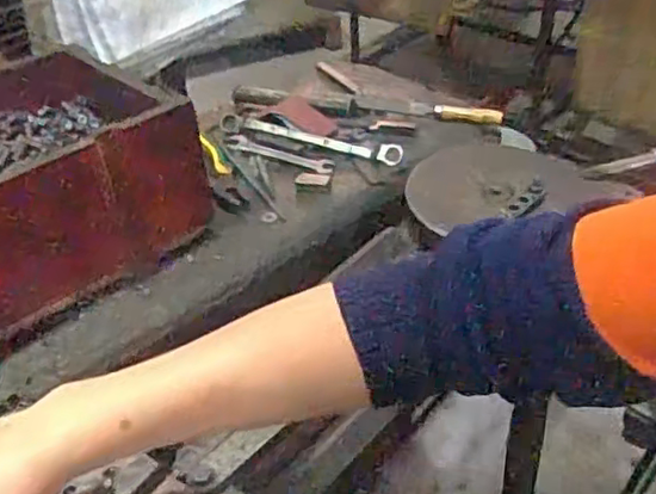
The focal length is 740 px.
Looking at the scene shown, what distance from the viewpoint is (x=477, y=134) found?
0.908 metres

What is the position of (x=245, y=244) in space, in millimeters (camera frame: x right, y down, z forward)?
(-90, -3, 807)

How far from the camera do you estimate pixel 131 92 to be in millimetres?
875

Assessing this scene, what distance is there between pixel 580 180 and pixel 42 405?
0.582 m

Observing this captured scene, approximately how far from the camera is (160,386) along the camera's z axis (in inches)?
15.13

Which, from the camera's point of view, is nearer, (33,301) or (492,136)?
(33,301)

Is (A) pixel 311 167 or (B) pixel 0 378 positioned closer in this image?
(B) pixel 0 378

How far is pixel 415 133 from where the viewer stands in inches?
36.81

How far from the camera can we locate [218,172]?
0.897 metres

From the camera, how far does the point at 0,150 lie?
75.4cm

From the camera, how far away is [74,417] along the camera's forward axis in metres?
0.378

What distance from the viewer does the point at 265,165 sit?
0.917 metres

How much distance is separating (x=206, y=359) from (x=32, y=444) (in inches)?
3.71

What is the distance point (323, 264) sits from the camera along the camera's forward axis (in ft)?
2.677

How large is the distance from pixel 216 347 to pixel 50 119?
0.505 meters

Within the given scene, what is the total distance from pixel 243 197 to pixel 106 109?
0.186 meters

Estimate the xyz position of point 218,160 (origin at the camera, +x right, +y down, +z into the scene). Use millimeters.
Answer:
(-134, -106, 913)

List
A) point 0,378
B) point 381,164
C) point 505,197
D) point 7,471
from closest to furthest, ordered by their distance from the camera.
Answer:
point 7,471
point 0,378
point 505,197
point 381,164

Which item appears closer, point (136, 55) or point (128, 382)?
point (128, 382)

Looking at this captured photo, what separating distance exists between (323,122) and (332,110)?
0.031 m

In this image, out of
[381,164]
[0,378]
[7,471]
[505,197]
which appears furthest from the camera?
[381,164]

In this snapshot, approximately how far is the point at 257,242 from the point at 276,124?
21.1 centimetres

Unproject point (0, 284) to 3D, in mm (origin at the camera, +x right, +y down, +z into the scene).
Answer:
(-319, 37, 725)
